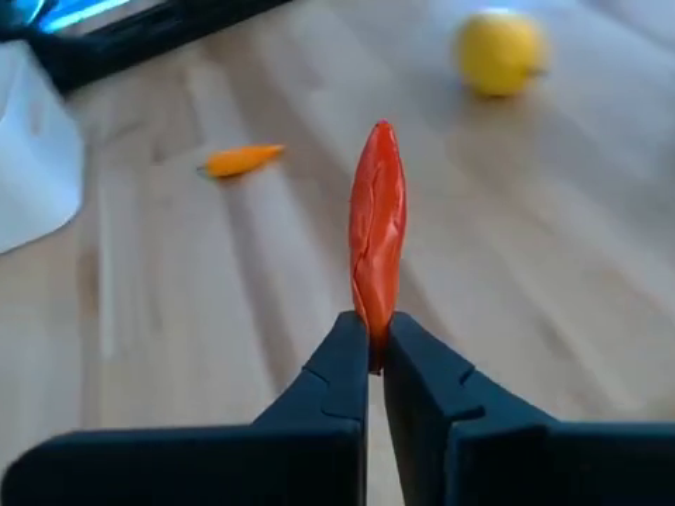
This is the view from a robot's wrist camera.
Relative to the camera, the thin red pepper at [376, 224] sits at a depth of ten centimetres.
The nearer to the camera, of the point at [397, 59] and the point at [492, 49], is the point at [492, 49].
The segment joining the thin red pepper at [376, 224] and the point at [656, 224] has a length of nineteen centimetres.
The point at [567, 242] lies at roughly twenty-three centimetres from the camera.
The z-distance from the camera to the point at [139, 212] is thirty-two centimetres.
In camera coordinates, the point at [656, 224] has a depth of twenty-two centimetres.
The 3D distance between the point at [492, 49] and the point at [397, 59] comes to ten centimetres.
The point at [567, 242] lies at a distance from the point at [304, 160] of about seventeen centimetres.
